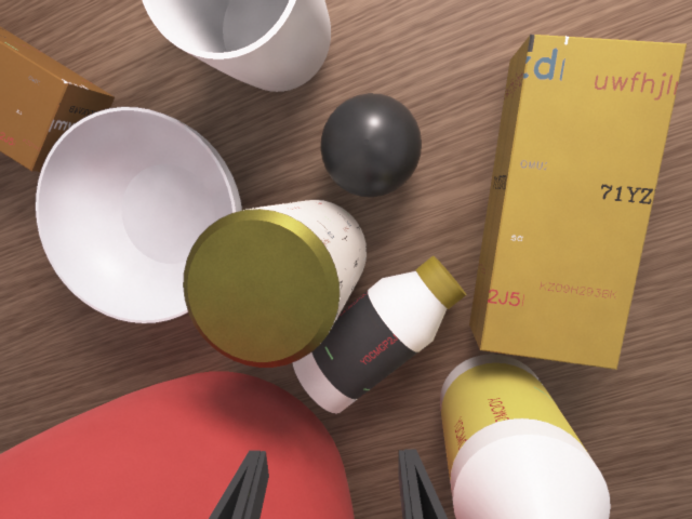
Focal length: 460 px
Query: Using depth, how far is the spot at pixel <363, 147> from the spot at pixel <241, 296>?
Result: About 10.0 cm
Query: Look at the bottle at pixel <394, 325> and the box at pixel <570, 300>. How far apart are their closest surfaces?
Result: About 0.8 cm
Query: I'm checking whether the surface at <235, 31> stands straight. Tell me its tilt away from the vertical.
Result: About 90°
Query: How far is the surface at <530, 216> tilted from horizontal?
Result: About 0°
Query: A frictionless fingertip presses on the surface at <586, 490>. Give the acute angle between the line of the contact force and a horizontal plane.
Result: About 36°
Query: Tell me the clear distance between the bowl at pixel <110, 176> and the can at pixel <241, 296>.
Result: About 0.8 cm
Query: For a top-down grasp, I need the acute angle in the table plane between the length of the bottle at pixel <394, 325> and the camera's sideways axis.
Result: About 42°
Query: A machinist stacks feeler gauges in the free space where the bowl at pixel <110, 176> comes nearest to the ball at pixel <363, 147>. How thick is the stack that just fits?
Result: About 5.4 cm
